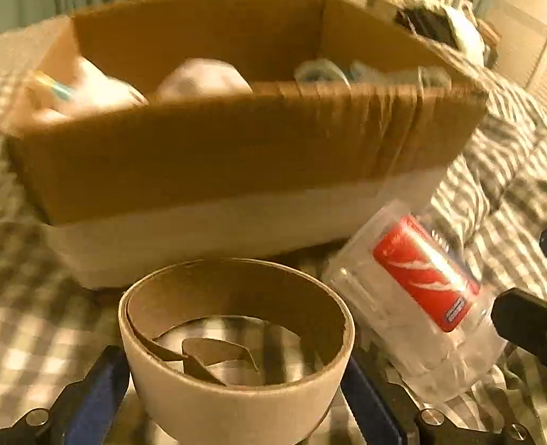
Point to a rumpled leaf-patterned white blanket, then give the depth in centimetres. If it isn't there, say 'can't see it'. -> can't see it
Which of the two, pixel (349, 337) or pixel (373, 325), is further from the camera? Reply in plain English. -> Of pixel (349, 337) and pixel (373, 325), the more distant from the viewpoint is pixel (373, 325).
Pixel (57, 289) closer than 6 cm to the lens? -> no
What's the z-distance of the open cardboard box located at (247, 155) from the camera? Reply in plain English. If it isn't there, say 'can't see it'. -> In camera coordinates, the open cardboard box located at (247, 155) has a depth of 10.8 cm.
